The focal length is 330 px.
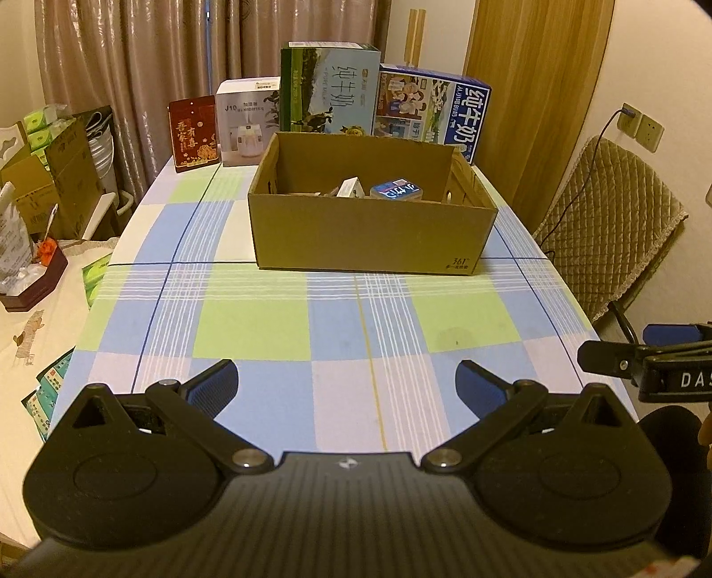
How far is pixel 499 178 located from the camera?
93.8 cm

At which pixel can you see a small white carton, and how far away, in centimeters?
[349,187], 52.8 centimeters

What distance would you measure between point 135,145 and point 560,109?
5.973 ft

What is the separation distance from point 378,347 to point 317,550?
364 millimetres

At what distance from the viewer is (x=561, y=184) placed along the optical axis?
38.07 inches

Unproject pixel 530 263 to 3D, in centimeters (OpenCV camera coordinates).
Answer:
(33.1, -3.3, 53.7)

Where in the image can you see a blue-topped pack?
[397,191]

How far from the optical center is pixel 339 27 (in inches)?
46.82

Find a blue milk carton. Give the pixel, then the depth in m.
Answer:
(432,111), 0.678 m

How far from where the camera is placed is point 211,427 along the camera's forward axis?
0.07m

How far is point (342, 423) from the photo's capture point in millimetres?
325

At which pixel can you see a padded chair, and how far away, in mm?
[610,222], 720 mm

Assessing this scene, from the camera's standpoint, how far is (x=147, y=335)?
37.3 centimetres

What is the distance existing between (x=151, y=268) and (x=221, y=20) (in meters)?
1.26

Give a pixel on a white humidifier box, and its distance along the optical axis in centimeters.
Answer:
(247, 122), 61.4 centimeters

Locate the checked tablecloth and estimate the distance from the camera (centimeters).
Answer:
(285,325), 41.2 centimeters

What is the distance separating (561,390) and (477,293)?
19.5 centimetres

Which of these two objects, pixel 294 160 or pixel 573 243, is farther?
pixel 573 243

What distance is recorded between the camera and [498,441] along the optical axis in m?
0.07

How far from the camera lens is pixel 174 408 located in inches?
2.95

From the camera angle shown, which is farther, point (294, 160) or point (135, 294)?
point (294, 160)

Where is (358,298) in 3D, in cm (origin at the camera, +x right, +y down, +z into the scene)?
(1.4, 2.2, 45.3)

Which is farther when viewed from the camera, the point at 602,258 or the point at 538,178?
the point at 538,178
